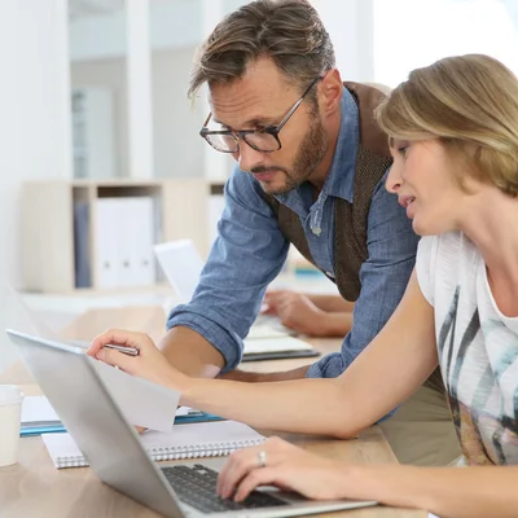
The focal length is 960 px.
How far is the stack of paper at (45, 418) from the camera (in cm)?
141.4
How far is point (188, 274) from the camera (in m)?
2.38
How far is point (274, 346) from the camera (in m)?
2.04
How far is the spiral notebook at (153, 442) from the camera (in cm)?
125.0
